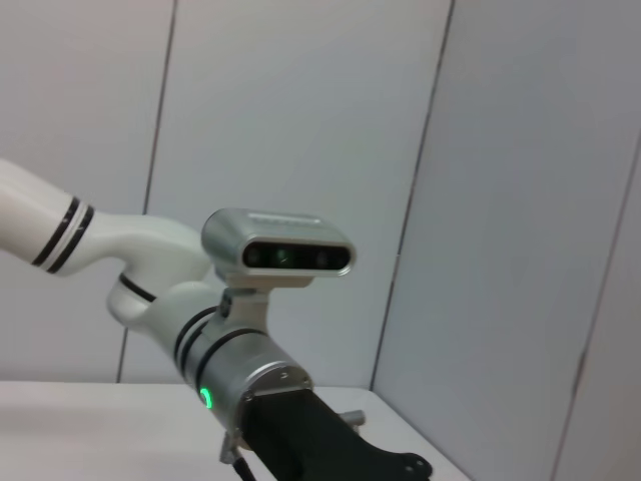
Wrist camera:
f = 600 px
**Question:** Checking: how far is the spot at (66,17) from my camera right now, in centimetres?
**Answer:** 75.3 cm

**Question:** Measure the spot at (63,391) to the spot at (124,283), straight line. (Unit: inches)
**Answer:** 13.7 in

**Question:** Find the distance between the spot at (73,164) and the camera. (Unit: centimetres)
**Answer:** 79.1 cm

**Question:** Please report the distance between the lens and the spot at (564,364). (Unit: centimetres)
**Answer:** 65.0 cm

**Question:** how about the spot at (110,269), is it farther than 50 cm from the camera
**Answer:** yep

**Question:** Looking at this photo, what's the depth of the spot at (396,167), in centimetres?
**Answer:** 94.8 cm

